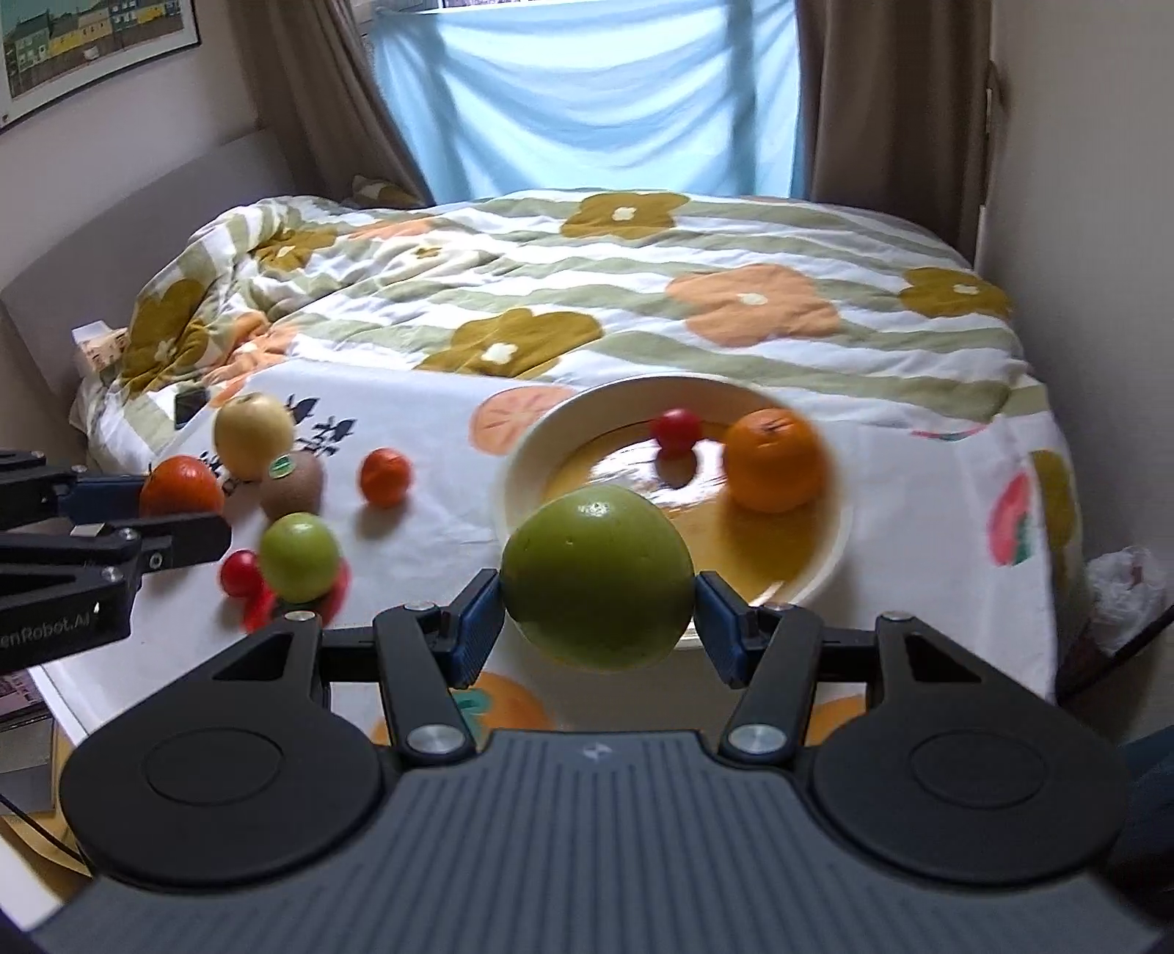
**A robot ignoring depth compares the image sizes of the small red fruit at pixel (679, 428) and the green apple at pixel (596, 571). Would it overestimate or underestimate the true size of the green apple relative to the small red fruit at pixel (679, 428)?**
overestimate

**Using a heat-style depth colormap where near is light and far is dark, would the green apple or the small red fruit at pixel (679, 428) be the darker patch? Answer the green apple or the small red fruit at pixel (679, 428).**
the small red fruit

